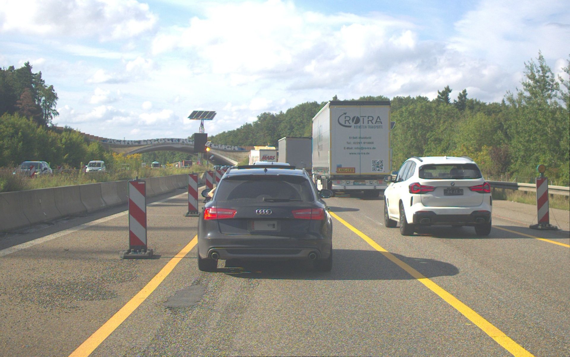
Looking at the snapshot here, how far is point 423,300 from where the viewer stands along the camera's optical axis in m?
11.4

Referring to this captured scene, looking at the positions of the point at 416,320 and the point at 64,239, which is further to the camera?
the point at 64,239

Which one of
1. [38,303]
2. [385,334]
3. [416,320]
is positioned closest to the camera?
[385,334]

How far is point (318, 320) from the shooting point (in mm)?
9980

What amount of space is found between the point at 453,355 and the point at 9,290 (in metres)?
5.98

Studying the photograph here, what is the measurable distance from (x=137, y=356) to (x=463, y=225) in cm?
1355

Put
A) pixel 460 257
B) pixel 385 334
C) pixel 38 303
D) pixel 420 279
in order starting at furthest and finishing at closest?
pixel 460 257 > pixel 420 279 > pixel 38 303 > pixel 385 334

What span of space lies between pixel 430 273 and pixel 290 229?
2441 mm

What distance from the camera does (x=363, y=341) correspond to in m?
8.79

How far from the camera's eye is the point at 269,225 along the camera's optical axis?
1291 centimetres

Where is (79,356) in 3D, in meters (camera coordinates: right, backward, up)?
(-1.59, -7.92, -1.40)

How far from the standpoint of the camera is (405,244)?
63.5ft

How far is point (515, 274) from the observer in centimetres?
1405

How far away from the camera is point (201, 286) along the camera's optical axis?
1264cm

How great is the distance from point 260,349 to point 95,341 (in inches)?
57.2

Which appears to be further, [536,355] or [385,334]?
[385,334]

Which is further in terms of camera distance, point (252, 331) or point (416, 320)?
point (416, 320)

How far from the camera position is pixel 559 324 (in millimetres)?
9761

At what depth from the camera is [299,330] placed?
935 centimetres

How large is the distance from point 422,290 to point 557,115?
69.9 m

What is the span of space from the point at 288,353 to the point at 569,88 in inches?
2544

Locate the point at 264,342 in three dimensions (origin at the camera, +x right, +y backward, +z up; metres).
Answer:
(-0.16, -8.72, -1.43)

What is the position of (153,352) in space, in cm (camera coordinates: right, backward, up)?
(-104, -818, -142)
